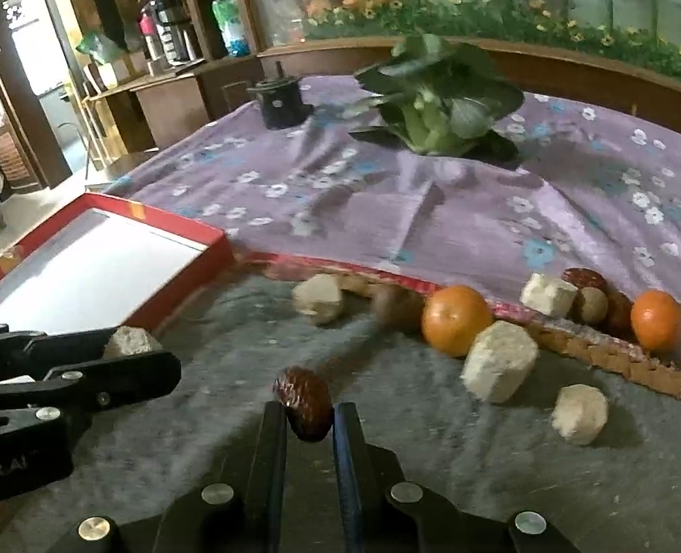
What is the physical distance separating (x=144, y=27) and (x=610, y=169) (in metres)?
2.04

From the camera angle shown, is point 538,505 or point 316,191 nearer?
point 538,505

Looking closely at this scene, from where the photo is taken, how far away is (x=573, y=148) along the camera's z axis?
371 millimetres

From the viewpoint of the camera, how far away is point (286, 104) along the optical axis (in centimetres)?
48.6

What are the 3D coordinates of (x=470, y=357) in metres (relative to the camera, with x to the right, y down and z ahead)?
(0.058, 0.035, 0.170)

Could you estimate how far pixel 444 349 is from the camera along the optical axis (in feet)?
0.60

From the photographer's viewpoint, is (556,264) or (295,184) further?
(295,184)

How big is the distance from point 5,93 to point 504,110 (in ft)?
12.80

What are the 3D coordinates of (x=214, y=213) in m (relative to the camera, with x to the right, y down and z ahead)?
(-0.113, -0.058, 0.351)

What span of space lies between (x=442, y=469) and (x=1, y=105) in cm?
413.3

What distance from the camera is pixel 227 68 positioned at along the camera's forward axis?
1343 mm

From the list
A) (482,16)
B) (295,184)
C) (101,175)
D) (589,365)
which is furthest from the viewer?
(101,175)

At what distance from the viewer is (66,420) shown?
0.09 m

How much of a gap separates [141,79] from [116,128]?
0.44 m

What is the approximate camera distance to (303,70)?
4.331 feet

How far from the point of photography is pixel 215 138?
510 mm

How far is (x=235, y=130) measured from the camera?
52.3 cm

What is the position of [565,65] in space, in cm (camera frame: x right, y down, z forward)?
(65.6, -61.8, 91.6)

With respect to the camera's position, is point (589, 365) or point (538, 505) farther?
point (589, 365)

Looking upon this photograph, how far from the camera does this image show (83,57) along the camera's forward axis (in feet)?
4.96

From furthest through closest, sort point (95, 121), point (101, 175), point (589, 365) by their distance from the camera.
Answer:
point (95, 121) > point (101, 175) > point (589, 365)

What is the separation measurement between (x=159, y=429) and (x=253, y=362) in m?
0.06

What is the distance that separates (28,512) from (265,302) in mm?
188
